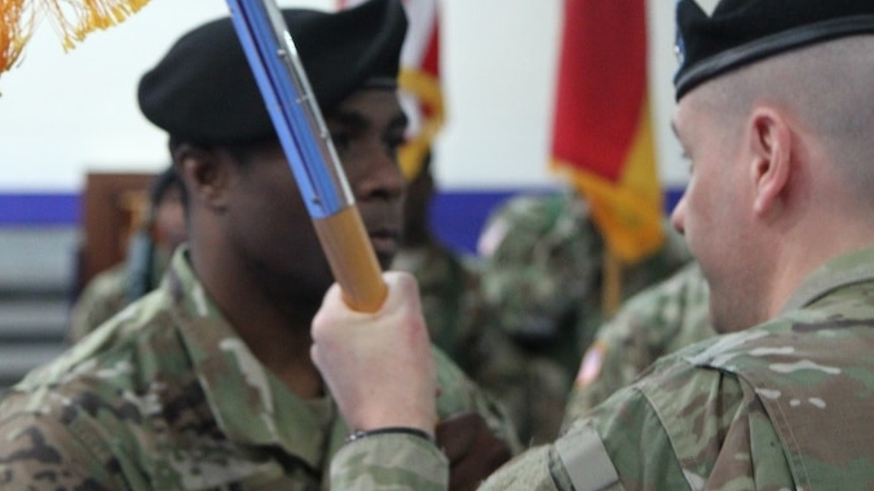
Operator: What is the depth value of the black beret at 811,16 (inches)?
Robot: 65.3 inches from the camera.
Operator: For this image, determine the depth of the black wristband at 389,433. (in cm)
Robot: Depth: 173.3 centimetres.
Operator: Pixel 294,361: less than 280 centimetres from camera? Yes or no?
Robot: yes
